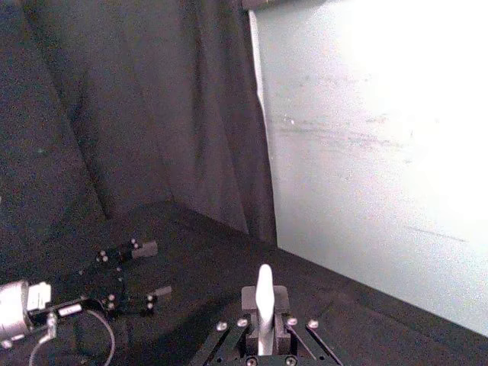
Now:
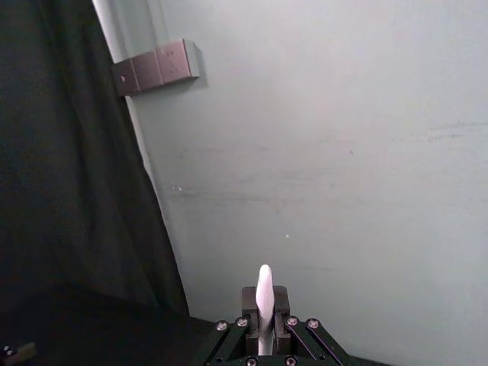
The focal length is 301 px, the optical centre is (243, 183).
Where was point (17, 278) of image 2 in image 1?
[134, 185]
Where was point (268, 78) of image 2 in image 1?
out of view
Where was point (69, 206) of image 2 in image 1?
[182, 124]
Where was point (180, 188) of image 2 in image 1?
[292, 121]
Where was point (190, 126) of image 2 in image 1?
[318, 50]
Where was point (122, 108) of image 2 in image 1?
[244, 25]
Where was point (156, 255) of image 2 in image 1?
[256, 188]
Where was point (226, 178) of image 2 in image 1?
[351, 115]
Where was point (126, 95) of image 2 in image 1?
[251, 10]
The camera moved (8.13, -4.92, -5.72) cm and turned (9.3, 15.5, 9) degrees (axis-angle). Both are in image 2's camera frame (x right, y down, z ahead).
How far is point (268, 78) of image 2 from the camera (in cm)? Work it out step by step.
Same point in image 1: out of view, so can't triangulate
Estimated depth ≈ 68.7 cm
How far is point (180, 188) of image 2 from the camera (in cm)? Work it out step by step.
Same point in image 1: (292, 121)
Lens distortion: small
Without the rotation = (292, 121) rotated by (-9.3, -15.5, -9) degrees = (204, 171)
Shift in x = 204 - 180 = 24 px
Pixels from centre = 204 - 243 = -39 px
Depth = (focal length * move right - pixels from centre * move ahead) / shift = (301 * 8.13 - (-39) * (-5.72)) / 24 = (2447.13 - 223.08) / 24 = 2224.05 / 24 = 92.7 cm
